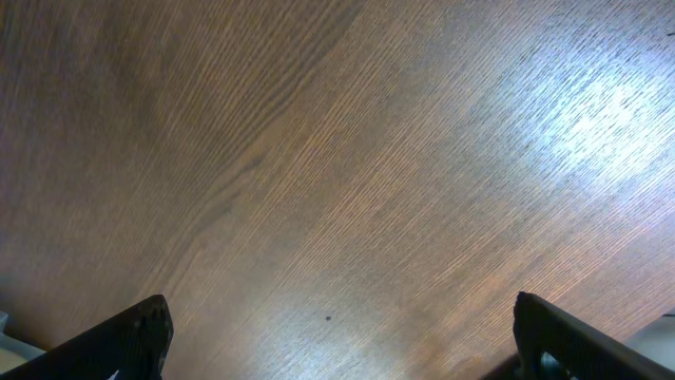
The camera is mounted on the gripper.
* **pixel (61, 31) camera distance:** 231 millimetres
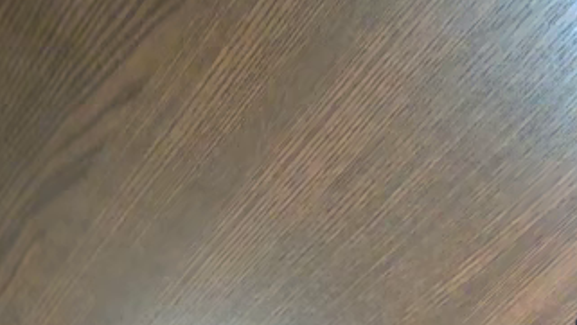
* **pixel (123, 175) camera distance:** 279 millimetres
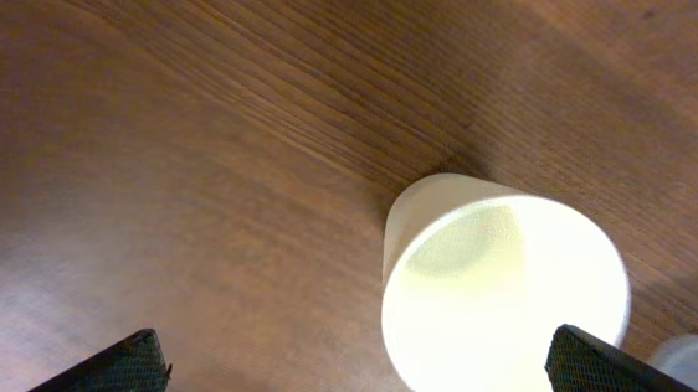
* **pixel (137, 365) camera distance:** 84 millimetres
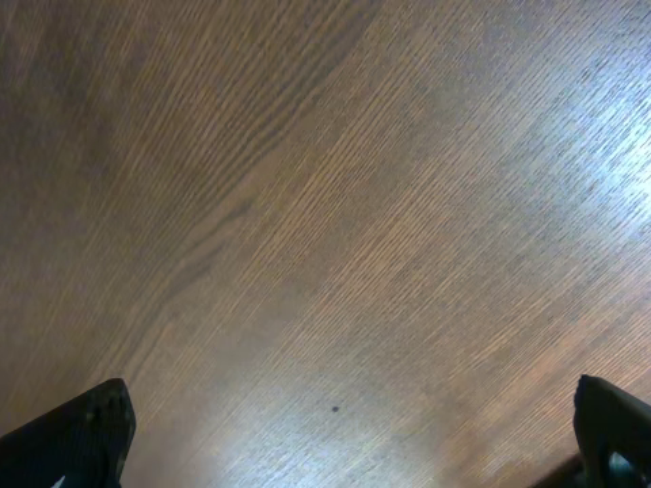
* **pixel (575, 77) camera distance:** 222 millimetres
